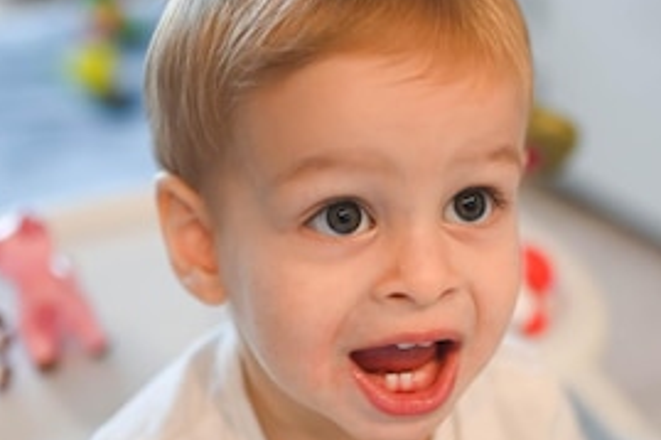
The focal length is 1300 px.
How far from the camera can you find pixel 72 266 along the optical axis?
42.0 inches

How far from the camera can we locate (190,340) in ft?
3.33

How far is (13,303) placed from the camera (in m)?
1.05

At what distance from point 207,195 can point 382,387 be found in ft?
0.40

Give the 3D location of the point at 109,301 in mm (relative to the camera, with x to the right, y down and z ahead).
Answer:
(-179, 66, 1060)

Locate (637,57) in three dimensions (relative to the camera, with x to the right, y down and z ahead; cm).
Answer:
(44, -23, 184)

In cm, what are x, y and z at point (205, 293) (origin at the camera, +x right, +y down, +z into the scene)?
(-6, 4, 66)

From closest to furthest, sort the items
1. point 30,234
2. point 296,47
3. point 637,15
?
point 296,47 → point 30,234 → point 637,15

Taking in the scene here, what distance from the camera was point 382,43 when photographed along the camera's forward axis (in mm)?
547

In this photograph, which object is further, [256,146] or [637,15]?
[637,15]

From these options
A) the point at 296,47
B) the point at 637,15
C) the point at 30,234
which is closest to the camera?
the point at 296,47

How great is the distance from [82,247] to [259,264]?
0.57 m

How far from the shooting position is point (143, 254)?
1.12 m

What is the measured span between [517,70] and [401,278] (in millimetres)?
108

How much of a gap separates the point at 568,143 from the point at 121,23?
1.01 meters

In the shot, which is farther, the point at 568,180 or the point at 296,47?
the point at 568,180

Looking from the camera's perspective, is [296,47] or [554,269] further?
[554,269]

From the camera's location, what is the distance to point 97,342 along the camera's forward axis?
1.00 metres

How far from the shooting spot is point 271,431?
26.7 inches

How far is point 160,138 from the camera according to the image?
639 mm

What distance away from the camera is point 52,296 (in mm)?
1005

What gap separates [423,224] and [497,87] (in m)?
0.07

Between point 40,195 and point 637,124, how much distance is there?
33.6 inches
